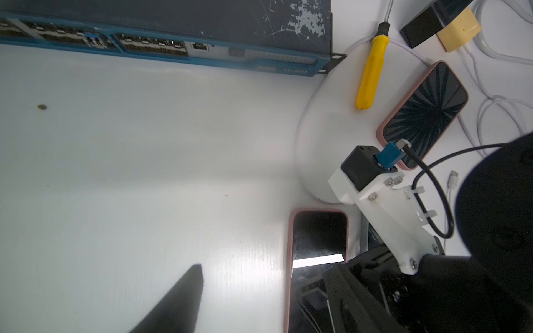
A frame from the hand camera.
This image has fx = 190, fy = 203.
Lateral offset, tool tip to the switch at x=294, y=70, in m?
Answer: 0.03 m to the right
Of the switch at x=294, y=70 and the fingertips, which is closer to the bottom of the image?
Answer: the fingertips
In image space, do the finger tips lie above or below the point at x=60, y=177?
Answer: below
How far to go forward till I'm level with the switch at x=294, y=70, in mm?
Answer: 184 mm
